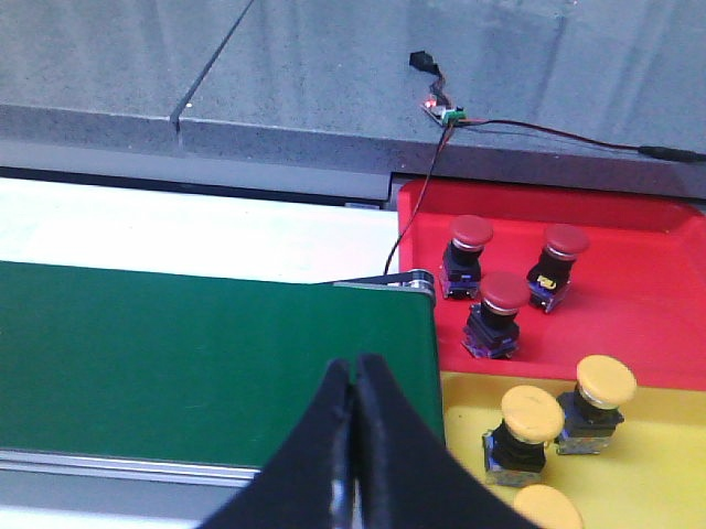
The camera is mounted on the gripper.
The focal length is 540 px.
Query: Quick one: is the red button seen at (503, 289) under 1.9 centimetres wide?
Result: Nope.
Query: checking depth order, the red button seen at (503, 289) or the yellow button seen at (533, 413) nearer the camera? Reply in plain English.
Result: the yellow button
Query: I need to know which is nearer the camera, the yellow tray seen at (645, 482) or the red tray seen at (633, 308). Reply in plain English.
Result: It's the yellow tray.
